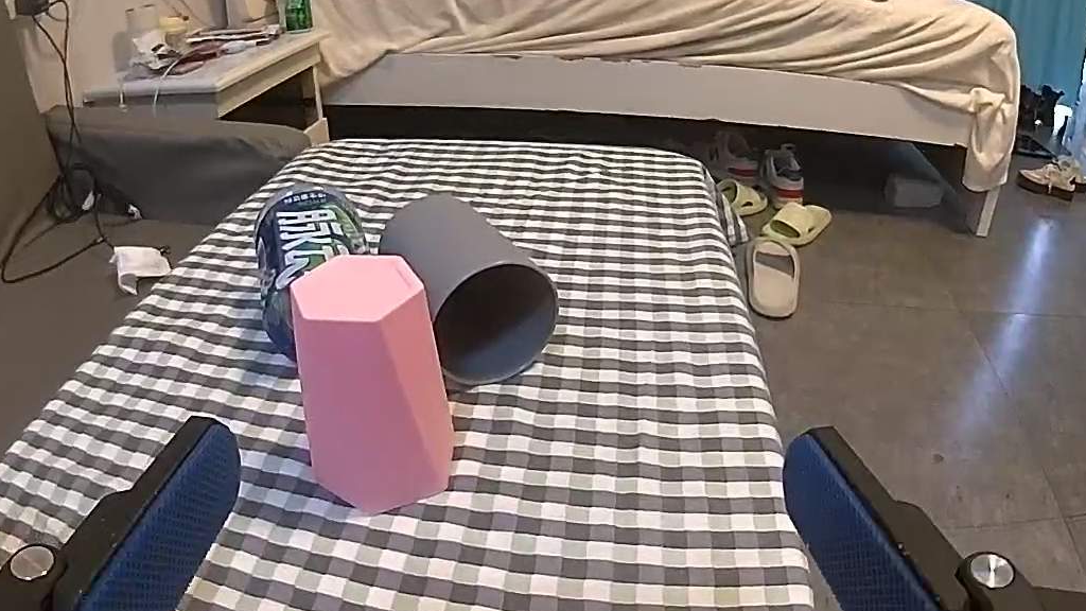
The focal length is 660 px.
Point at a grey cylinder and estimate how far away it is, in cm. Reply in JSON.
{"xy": [489, 296], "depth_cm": 38.0}
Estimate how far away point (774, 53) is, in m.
1.414
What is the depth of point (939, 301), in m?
1.243
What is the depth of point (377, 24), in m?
1.583
